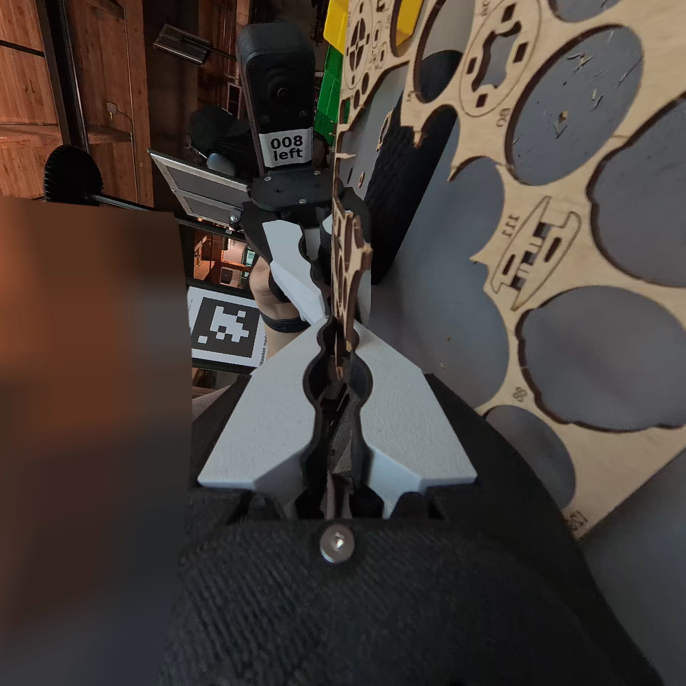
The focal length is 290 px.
camera range to the sheet @ [345, 259]: 4 inches.
viewer distance to the point at [147, 78]: 151 inches.
the black-and-white marker card @ [222, 330] depth estimate: 29 inches.
the point at [142, 103] depth: 153 inches.
